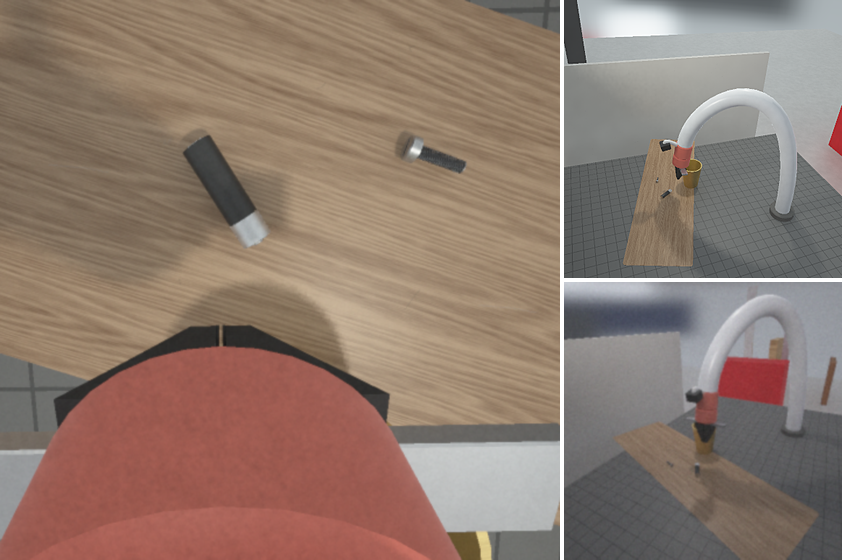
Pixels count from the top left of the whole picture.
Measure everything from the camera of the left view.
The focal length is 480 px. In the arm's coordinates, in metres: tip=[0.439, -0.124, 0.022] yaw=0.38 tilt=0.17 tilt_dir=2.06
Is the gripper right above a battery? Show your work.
Battery: pixel (226, 191)
Going straight down, the gripper lands at: (223, 286)
Offset right in the picture ≈ 0.003 m
Offset up in the picture ≈ 0.043 m
Picture right, in the arm's axes = (cos(yaw), sin(yaw)) = (cos(0.38), sin(0.38)) = (0.929, 0.371)
Picture up, in the arm's axes = (-sin(yaw), cos(yaw)) = (-0.371, 0.929)
Move = offset right × picture right + offset up × picture up = 0.003 × (0.929, 0.371) + 0.043 × (-0.371, 0.929) = (-0.013, 0.041) m
Goal = tip + move = (0.439, -0.124) + (-0.013, 0.041) = (0.426, -0.083) m
Length of the move = √((-0.013)² + 0.041²) = 0.043 m
Lined up (within 0.02 m)? 0.043 ≥ 0.02, so no
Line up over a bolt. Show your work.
Bolt: pixel (430, 155)
Going straight down, the gripper lands at: (223, 286)
Offset right in the picture ≈ 0.090 m
Offset up in the picture ≈ 0.056 m
Picture right, in the arm's axes = (cos(yaw), sin(yaw)) = (cos(0.38), sin(0.38)) = (0.929, 0.371)
Picture up, in the arm's axes = (-sin(yaw), cos(yaw)) = (-0.371, 0.929)
Move = offset right × picture right + offset up × picture up = 0.090 × (0.929, 0.371) + 0.056 × (-0.371, 0.929) = (0.063, 0.085) m
Goal = tip + move = (0.439, -0.124) + (0.063, 0.085) = (0.502, -0.039) m
Length of the move = √(0.063² + 0.085²) = 0.106 m
Lined up before the move (within 0.02 m)? 0.106 ≥ 0.02, so no
